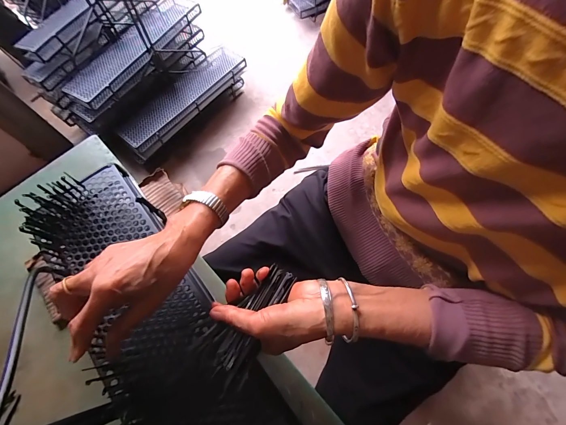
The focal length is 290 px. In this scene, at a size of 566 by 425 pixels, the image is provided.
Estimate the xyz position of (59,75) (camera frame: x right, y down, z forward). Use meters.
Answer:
(-0.872, -0.535, 1.114)

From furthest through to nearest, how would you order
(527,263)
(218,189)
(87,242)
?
(87,242)
(218,189)
(527,263)

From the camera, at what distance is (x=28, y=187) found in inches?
21.19

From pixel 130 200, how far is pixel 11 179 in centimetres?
127.9

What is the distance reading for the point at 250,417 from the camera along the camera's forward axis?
0.31m

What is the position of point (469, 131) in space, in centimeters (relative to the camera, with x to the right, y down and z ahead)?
(12.9, -5.6, 19.7)

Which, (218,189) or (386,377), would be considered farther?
(386,377)

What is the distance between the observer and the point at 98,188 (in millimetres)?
428

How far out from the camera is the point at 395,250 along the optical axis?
378 mm

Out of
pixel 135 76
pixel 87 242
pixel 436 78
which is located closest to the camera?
pixel 436 78

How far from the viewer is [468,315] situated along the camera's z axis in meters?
0.27

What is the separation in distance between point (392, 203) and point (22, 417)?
56.3 centimetres

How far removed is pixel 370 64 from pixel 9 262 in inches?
25.08

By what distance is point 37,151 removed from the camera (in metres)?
1.20

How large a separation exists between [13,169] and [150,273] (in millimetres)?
1432

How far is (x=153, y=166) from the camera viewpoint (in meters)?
1.21

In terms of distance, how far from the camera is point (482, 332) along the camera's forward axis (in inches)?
10.16

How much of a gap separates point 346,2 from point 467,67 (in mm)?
107

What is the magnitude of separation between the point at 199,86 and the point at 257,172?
3.692ft

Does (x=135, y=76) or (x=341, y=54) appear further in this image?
(x=135, y=76)

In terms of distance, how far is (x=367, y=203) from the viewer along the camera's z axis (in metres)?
0.40

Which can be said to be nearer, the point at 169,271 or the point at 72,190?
the point at 169,271

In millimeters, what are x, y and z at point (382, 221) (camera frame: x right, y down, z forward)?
(132, 12, 379)
